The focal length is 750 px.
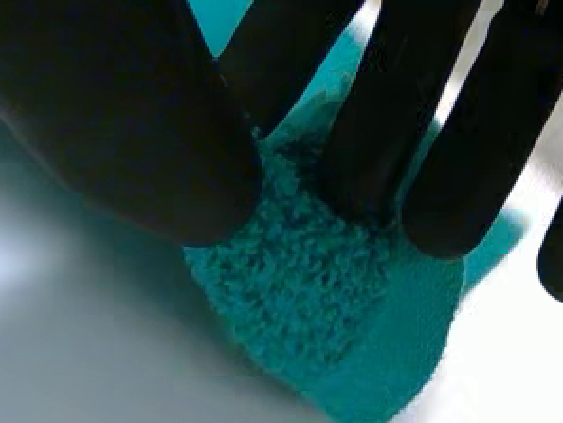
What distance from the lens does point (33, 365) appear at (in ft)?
0.570

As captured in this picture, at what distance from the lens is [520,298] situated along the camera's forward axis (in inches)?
12.51

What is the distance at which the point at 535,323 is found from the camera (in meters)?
0.307

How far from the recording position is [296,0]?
0.140m

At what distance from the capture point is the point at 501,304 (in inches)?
11.95
